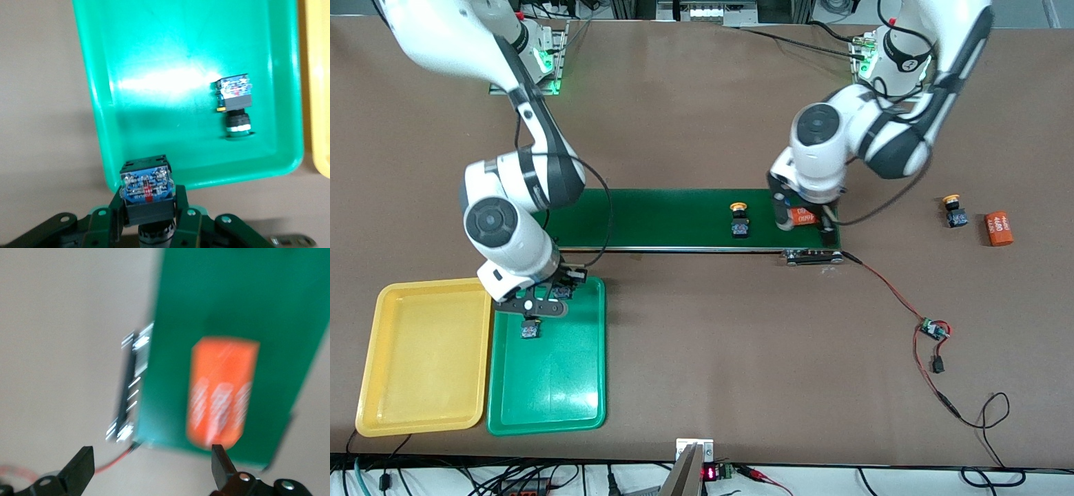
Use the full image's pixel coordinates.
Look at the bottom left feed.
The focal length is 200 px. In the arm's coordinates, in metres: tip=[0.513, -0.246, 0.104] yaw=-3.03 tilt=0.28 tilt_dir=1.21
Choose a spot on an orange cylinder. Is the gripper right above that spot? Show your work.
Orange cylinder: pixel (222, 395)
Going straight down, the gripper lands at: (162, 418)
Error right in the image ≈ 0.056 m
Error up in the image ≈ 0.039 m
Image right, in the arm's axes = (cos(yaw), sin(yaw)) = (cos(-3.03), sin(-3.03)) = (-0.994, -0.111)
Image up, in the arm's axes = (-sin(yaw), cos(yaw)) = (0.111, -0.994)
Move = error right × image right + error up × image up = 0.056 × (-0.994, -0.111) + 0.039 × (0.111, -0.994) = (-0.051, -0.045) m
New position = tip + move = (0.513, -0.246) + (-0.051, -0.045) = (0.462, -0.291) m
Length of the move = √((-0.051)² + (-0.045)²) = 0.068 m
Lined up (within 0.02 m)? 0.068 ≥ 0.02, so no
